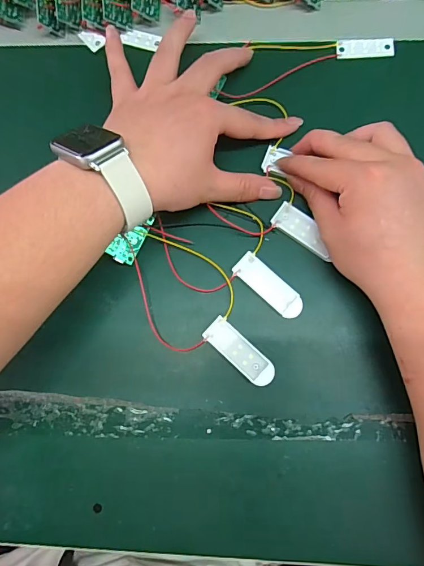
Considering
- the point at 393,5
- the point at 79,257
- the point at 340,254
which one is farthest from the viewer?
the point at 393,5

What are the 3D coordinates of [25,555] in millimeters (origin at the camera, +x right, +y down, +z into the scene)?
(-156, 227, 336)

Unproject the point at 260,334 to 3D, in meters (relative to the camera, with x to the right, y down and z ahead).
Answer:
(0.036, 0.038, 0.298)

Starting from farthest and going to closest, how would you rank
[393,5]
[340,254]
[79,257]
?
1. [393,5]
2. [340,254]
3. [79,257]

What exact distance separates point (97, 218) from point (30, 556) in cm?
29.4

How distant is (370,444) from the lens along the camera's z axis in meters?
0.28

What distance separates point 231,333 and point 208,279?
0.04 metres

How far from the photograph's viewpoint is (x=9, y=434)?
0.972 feet

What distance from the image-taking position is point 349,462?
281 mm

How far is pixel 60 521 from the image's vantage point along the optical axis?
284 millimetres

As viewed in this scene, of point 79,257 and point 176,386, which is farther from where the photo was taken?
point 176,386

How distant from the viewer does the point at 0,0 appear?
349mm

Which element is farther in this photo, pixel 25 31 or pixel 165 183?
pixel 25 31

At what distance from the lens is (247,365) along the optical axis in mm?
291

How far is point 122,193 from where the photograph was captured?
9.49 inches

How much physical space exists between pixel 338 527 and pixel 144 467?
0.14m

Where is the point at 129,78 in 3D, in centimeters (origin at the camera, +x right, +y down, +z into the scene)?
(-6.2, -15.3, 30.2)

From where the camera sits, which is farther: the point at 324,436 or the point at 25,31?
the point at 25,31

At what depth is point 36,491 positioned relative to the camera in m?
0.29

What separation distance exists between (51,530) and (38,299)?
17.4 centimetres

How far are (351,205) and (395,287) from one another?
0.06m

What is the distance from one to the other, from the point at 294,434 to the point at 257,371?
0.05 metres

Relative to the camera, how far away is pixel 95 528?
0.923ft
